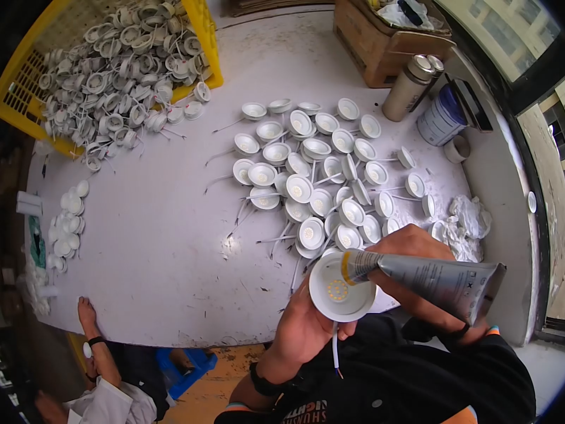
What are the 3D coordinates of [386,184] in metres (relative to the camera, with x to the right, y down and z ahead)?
(0.293, -0.077, 0.561)

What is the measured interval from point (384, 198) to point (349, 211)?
4.45 inches

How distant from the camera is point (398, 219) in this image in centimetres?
53.7

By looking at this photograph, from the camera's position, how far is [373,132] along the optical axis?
1.838 ft

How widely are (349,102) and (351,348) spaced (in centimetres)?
63.0

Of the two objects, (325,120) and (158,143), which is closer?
(325,120)

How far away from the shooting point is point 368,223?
49.9 centimetres

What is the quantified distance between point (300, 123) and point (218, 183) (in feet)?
0.917

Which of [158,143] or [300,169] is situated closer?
[300,169]

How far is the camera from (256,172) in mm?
535

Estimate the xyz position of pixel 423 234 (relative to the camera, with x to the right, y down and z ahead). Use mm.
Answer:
(123, 21, 161)

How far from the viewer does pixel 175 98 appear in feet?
2.019

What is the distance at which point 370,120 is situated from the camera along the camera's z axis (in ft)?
1.816

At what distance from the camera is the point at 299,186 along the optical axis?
0.518 meters

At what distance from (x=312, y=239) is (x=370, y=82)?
53.3 cm

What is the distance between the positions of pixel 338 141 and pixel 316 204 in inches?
7.47

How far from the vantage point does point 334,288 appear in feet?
0.705

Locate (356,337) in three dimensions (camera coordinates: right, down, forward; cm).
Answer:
(13.9, 23.7, 34.2)

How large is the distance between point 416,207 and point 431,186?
0.092 m

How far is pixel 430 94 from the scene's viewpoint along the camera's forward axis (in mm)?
581
